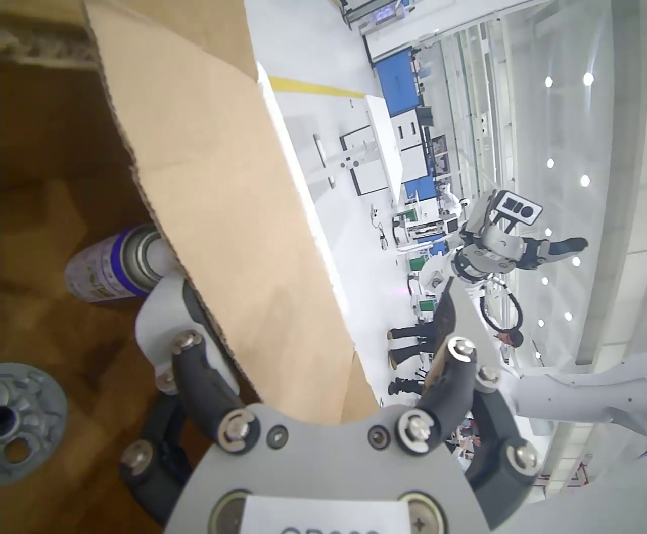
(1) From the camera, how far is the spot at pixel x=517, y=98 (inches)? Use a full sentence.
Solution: The range from the camera to the spot at pixel x=517, y=98 is 188.0 in.
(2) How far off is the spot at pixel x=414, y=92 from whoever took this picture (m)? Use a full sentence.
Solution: The distance from the camera to the spot at pixel x=414, y=92 is 4.814 m.
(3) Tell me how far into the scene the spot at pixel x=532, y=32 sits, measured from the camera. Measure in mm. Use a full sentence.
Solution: Seen from the camera, the spot at pixel x=532, y=32 lies at a depth of 4125 mm.
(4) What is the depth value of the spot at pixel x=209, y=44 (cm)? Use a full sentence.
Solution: Looking through the camera, the spot at pixel x=209, y=44 is about 11.9 cm away.
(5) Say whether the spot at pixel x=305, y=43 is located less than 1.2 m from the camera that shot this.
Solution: nope
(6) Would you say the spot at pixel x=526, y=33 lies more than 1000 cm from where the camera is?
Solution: nope
